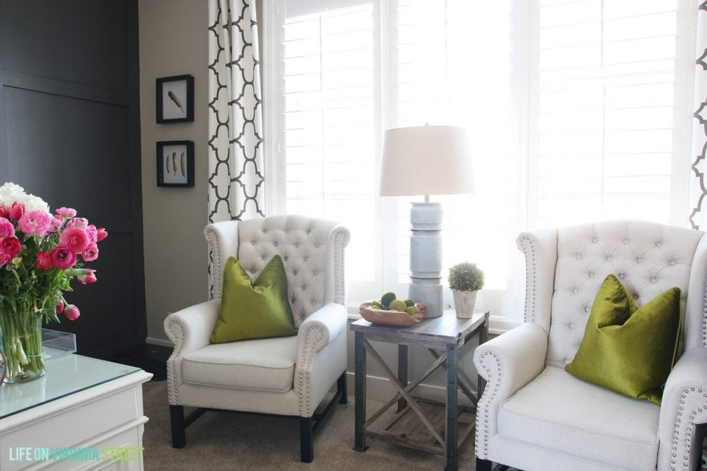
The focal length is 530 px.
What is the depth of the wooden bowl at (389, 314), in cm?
236.5
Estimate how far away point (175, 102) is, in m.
3.666
